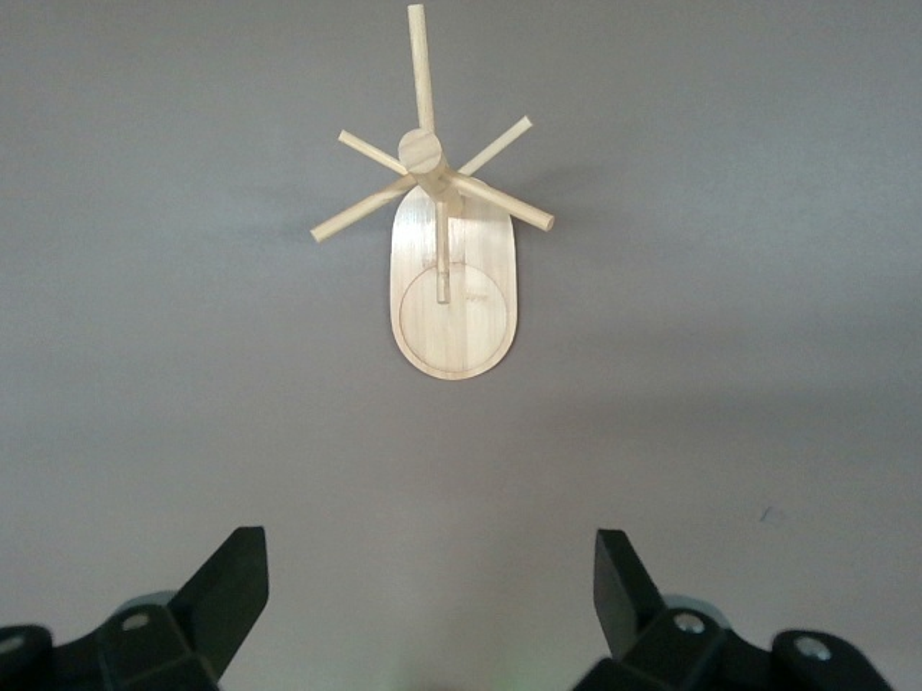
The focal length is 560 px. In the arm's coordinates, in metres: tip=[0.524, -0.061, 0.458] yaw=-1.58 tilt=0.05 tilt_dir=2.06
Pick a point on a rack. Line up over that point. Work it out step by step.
Rack: at (448, 290)
Where the gripper would land: (473, 362)
Error right in the image ~ -0.014 m
Error up in the image ~ 0.080 m
Image right, in the arm's axes = (cos(yaw), sin(yaw)) = (cos(-1.58), sin(-1.58)) = (-0.009, -1.000)
Image up, in the arm's axes = (-sin(yaw), cos(yaw)) = (1.000, -0.009)
Move = error right * image right + error up * image up = -0.014 * (-0.009, -1.000) + 0.080 * (1.000, -0.009) = (0.080, 0.013) m
Target = tip + move = (0.524, -0.061) + (0.080, 0.013) = (0.604, -0.048) m
Length of the move = sqrt(0.080**2 + 0.013**2) = 0.081 m
Lined up before moving (within 0.02 m)? 0.081 >= 0.02, so no
